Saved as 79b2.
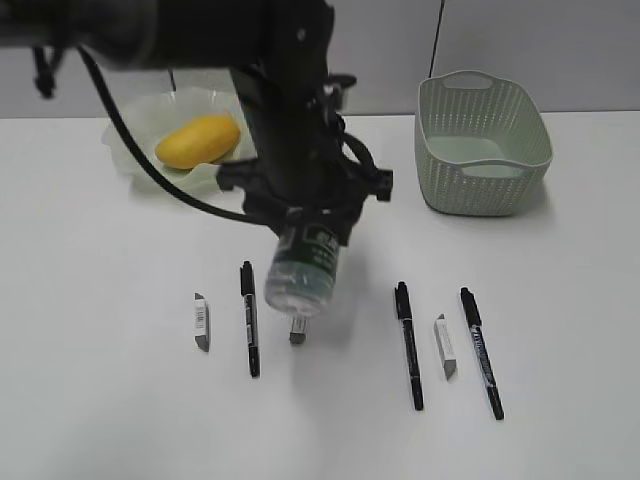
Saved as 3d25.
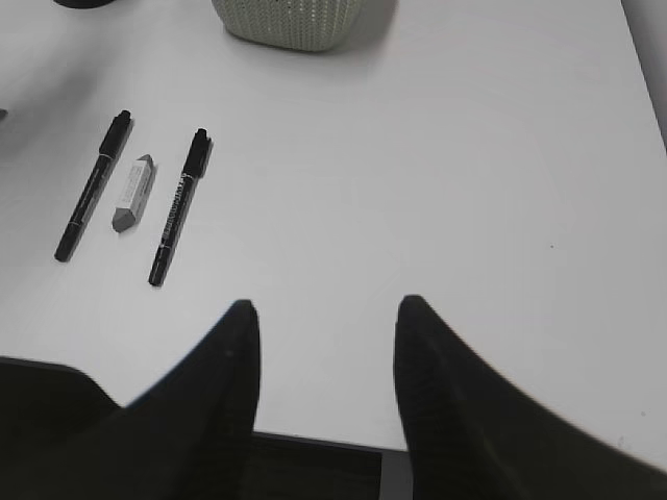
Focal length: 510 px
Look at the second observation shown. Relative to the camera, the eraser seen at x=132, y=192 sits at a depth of 375 mm.
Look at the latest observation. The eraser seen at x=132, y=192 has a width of 20 mm.
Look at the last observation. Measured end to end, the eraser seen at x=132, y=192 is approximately 63 mm.
